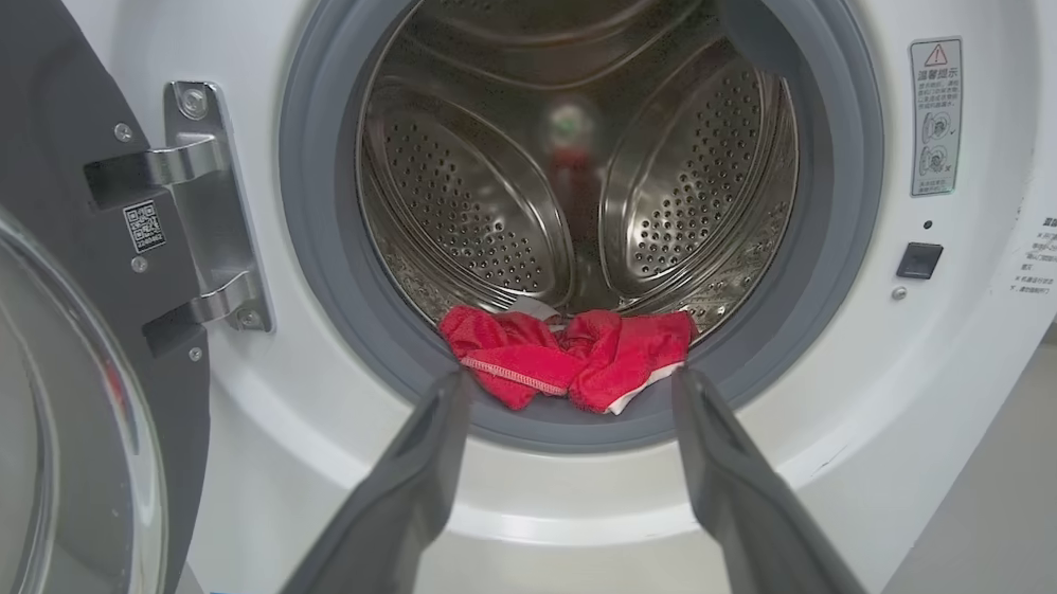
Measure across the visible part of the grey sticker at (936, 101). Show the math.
Physical size ≈ 8.1 cm
Opposite edges: (936, 39), (937, 194)
Apparent size = √((937 - 936)² + (194 - 39)²) = 155 px
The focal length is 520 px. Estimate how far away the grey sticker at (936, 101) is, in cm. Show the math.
Depth = focal length · physical size / apparent size = 520 · 8.1 / 155 = 27.2 cm
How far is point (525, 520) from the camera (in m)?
0.409
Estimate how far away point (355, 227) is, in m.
0.327
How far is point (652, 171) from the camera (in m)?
0.617
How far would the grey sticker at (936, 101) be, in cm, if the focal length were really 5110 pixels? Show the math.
Depth = focal length · physical size / apparent size = 5110 · 8.1 / 155 = 267.0 cm
